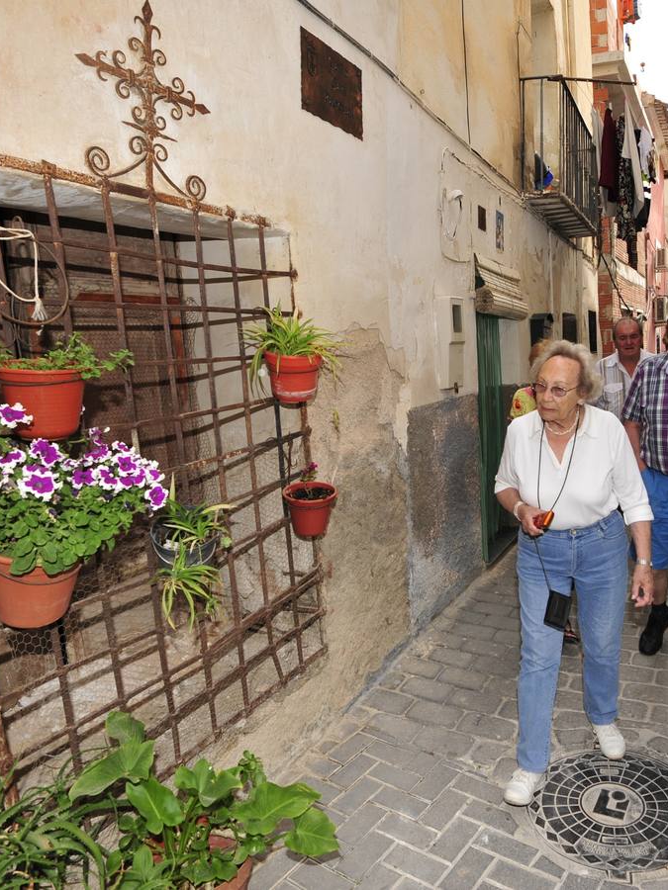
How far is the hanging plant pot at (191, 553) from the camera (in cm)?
288.7
